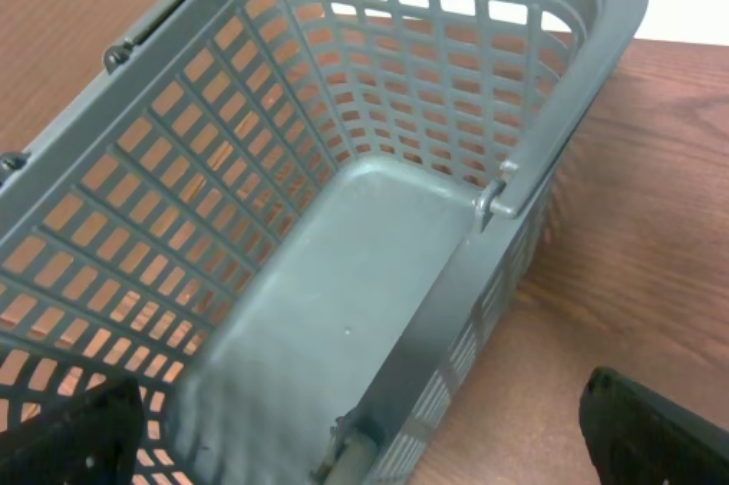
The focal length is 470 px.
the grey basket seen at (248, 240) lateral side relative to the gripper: left
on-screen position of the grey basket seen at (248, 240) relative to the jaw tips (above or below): above
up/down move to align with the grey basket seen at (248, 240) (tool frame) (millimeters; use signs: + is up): -143
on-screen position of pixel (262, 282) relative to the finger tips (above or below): above
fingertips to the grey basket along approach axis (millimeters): 340
